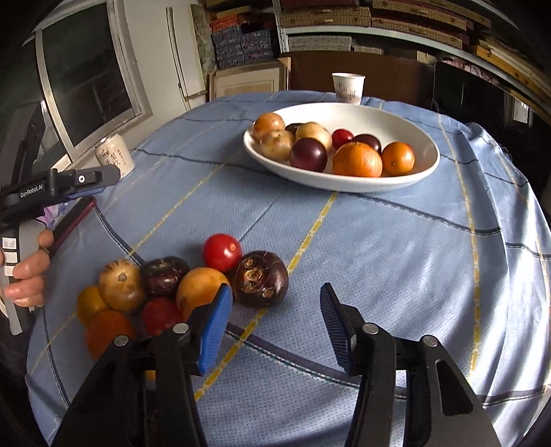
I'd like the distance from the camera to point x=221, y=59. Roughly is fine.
121 cm
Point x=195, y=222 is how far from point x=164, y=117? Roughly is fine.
144 cm
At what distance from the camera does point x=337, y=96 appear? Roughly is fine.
38 cm
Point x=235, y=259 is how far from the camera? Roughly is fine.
15 cm
